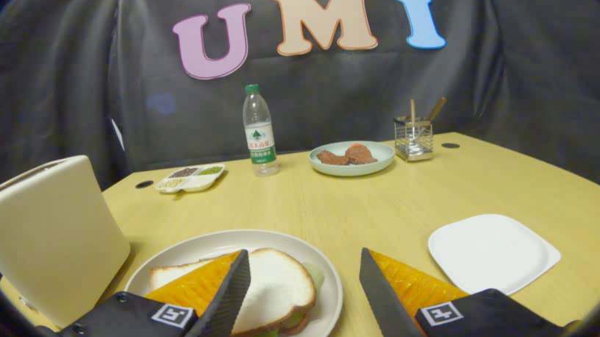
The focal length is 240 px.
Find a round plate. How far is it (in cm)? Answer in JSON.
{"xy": [363, 171], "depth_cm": 50.6}
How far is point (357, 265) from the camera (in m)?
0.245
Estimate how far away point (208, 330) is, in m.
0.063
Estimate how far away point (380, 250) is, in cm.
26.6
